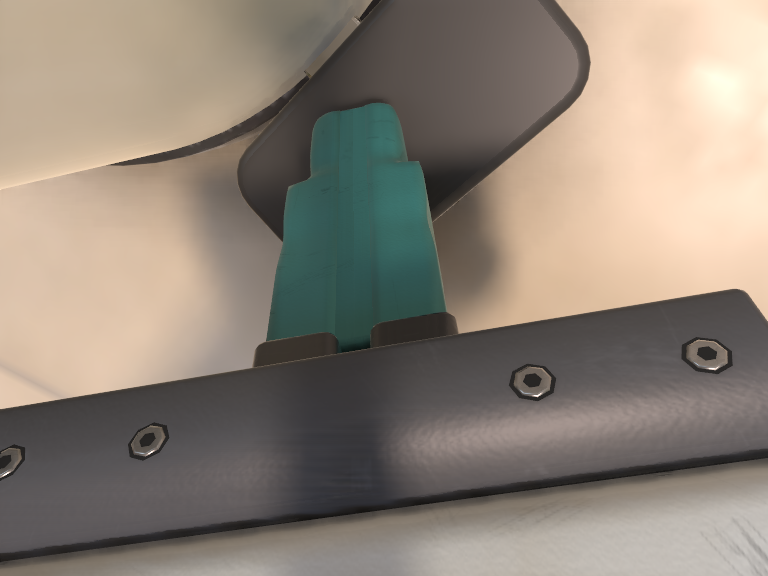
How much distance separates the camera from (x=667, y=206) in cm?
17.8

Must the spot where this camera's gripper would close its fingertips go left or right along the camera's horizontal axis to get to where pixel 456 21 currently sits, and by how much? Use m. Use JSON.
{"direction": "right", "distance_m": 0.022}

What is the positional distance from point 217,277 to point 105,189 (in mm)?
54

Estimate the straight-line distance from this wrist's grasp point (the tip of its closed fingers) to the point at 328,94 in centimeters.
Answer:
1.9

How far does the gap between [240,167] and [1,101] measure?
9.2 centimetres

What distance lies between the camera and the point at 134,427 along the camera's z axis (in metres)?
0.068

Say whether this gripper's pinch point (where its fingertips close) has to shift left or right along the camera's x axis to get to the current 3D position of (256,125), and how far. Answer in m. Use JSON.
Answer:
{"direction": "left", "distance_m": 0.033}

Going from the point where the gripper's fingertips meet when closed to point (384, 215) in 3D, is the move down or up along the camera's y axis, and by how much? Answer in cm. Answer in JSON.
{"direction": "down", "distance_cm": 2.0}

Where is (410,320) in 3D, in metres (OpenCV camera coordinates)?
(0.004, 0.005, 0.083)

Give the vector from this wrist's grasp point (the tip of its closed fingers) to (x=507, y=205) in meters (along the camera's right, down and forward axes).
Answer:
(0.045, 0.007, 0.040)

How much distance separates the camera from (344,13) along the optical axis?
0.471ft

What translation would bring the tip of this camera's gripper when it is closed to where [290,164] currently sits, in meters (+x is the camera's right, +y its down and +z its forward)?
(-0.021, -0.001, 0.011)

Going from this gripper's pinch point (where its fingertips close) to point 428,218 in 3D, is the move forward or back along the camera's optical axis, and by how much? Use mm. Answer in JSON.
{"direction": "back", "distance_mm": 42}

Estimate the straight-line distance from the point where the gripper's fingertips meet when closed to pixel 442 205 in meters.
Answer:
0.024

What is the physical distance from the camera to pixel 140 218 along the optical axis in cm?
22.5

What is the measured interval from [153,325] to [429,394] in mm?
204

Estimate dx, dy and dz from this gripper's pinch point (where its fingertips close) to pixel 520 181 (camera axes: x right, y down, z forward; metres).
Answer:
(0.048, 0.000, 0.036)

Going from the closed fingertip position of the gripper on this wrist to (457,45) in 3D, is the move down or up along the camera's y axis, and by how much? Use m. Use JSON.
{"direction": "up", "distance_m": 0.025}

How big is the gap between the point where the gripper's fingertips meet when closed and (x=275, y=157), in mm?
28

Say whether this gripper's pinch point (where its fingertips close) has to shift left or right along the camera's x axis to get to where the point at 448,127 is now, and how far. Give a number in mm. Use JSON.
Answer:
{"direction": "right", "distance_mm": 21}
